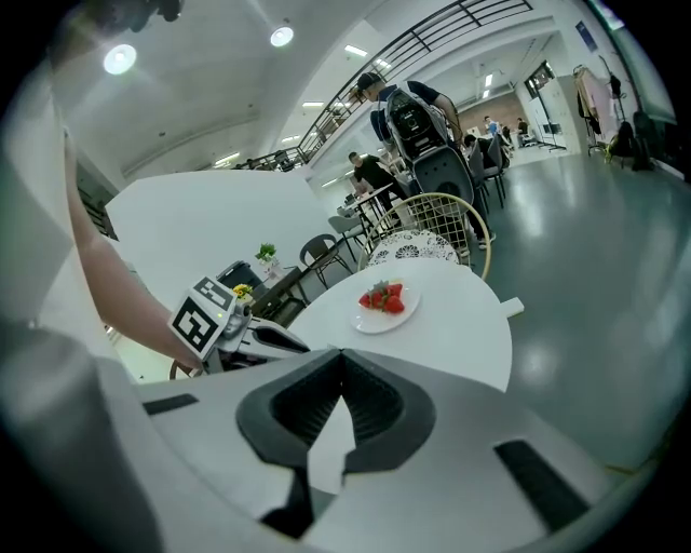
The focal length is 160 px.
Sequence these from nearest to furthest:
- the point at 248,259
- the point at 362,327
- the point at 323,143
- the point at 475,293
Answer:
the point at 475,293 < the point at 362,327 < the point at 248,259 < the point at 323,143

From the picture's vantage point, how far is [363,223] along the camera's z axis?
2103mm

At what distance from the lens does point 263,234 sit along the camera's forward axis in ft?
9.674

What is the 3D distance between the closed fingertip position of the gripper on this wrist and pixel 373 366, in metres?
0.038

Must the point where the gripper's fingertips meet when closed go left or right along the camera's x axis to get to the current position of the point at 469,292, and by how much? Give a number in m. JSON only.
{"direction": "right", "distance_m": 0.201}

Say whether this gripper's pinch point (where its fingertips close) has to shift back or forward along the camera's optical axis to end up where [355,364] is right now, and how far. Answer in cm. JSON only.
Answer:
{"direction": "back", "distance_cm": 2.5}

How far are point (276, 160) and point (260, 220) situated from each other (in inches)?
132.85

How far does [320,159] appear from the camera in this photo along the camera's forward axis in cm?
475.1

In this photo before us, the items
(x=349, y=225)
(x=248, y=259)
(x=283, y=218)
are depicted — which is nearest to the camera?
(x=349, y=225)

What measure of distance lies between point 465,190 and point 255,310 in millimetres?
1736

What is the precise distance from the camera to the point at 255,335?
20.5 centimetres

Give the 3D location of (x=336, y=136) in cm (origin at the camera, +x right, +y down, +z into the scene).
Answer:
(-26.5, -410.8, 396.7)

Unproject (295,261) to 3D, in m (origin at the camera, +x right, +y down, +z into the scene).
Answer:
(-1.025, -0.277, 3.253)

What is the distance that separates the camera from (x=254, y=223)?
2.858 metres

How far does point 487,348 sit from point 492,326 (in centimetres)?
3.1

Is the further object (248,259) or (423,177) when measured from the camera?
(248,259)

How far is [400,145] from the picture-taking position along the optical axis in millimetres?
842

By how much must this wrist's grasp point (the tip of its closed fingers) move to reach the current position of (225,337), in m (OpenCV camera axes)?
(-0.145, 0.025, 0.065)

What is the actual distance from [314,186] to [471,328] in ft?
18.638

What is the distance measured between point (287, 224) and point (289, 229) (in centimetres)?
12.7

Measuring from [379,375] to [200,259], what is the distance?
3354 millimetres

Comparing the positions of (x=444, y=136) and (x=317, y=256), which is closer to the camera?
(x=444, y=136)

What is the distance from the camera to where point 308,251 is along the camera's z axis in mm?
2322

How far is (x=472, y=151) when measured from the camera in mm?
999

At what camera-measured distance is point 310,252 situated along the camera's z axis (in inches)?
91.58

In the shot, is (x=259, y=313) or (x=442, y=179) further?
(x=259, y=313)

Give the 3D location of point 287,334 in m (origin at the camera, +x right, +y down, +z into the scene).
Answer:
(-0.092, 0.094, 0.245)
